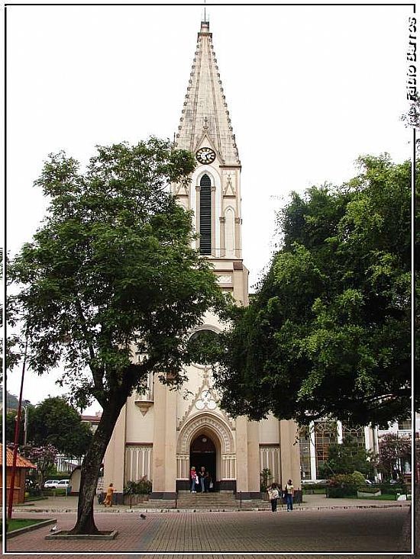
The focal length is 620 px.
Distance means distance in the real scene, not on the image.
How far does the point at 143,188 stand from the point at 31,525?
38.1ft

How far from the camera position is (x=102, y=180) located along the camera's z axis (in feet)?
61.1

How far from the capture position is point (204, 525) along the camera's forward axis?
70.1 feet

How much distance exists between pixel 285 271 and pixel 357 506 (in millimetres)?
20259

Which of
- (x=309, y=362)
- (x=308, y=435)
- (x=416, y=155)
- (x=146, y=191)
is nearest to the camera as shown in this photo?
(x=416, y=155)

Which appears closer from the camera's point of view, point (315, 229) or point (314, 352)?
point (314, 352)

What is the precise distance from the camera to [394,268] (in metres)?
13.4

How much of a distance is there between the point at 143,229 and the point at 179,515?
14404mm

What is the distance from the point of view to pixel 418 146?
41.0 feet

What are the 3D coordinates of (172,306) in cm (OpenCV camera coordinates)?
(-112, 83, 1877)

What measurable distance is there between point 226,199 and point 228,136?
4926 mm

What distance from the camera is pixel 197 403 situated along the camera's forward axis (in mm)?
34031

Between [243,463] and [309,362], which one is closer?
[309,362]

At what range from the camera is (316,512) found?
27.3 m

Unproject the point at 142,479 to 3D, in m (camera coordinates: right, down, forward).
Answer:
(-3.61, 10.68, 33.22)

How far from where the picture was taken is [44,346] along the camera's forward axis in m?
18.5

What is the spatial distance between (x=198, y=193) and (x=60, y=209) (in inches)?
844

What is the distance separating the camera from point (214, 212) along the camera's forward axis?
38.8 metres

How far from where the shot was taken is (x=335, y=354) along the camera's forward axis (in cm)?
1364

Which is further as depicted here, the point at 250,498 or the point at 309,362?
the point at 250,498

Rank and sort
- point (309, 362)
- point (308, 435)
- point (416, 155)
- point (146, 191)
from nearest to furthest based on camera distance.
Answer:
1. point (416, 155)
2. point (309, 362)
3. point (146, 191)
4. point (308, 435)

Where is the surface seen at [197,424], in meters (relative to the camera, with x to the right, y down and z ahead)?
(-0.68, 7.87, 33.75)

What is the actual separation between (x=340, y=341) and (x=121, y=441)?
2246 cm
